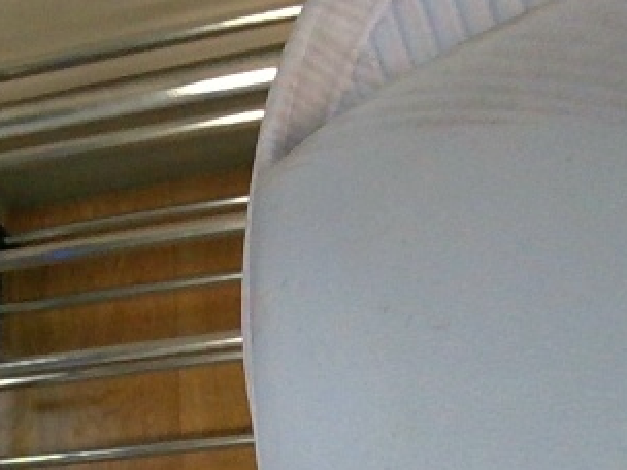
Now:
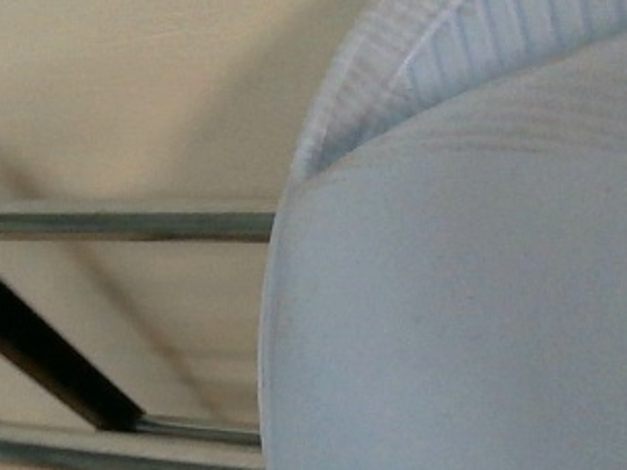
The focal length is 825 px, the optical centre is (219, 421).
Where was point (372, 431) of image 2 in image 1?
moved
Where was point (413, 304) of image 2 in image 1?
moved
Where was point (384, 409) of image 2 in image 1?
moved
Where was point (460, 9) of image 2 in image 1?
moved
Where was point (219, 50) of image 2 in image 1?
out of view
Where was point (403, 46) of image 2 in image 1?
moved
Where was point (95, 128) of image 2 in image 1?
out of view
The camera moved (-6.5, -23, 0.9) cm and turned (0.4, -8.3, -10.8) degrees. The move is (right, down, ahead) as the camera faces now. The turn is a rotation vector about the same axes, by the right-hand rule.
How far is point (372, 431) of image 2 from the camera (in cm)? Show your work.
Match in image 1: it moved, so can't triangulate
Depth ≈ 7.8 cm
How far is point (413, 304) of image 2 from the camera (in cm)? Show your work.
Match in image 1: it moved, so can't triangulate
Depth ≈ 8.3 cm
